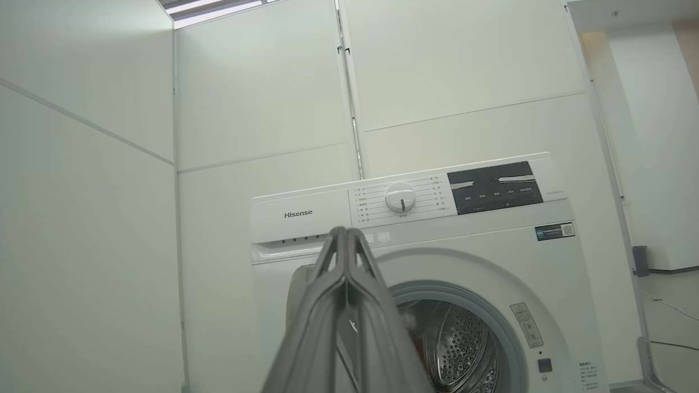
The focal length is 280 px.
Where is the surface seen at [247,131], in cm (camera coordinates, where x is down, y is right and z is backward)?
(-23.7, -37.4, -100.5)

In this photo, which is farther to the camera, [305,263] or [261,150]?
[261,150]

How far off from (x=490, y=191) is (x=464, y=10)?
83.5 centimetres

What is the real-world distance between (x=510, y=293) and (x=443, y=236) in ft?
0.47

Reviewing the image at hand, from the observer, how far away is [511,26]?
907 mm

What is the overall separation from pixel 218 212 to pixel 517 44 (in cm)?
119.2

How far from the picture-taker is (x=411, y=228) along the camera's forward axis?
1.429ft

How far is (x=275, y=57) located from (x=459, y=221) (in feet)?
3.00

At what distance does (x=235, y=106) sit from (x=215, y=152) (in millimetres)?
187

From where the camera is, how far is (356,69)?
0.98 metres

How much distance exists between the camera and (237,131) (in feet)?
3.31

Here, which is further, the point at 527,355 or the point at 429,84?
the point at 429,84

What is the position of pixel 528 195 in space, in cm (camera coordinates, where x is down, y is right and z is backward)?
(-0.2, 27.9, -42.6)

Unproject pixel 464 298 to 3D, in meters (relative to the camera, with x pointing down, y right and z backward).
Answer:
(0.162, 0.182, -0.439)

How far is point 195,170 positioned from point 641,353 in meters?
1.59

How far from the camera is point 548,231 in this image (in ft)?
1.37

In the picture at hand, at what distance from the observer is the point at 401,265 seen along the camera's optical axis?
1.489ft

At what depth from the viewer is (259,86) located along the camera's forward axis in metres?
1.01

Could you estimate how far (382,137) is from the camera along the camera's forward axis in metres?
0.97

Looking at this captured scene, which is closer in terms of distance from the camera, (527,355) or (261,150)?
(527,355)

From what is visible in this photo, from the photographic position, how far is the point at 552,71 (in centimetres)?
91.1
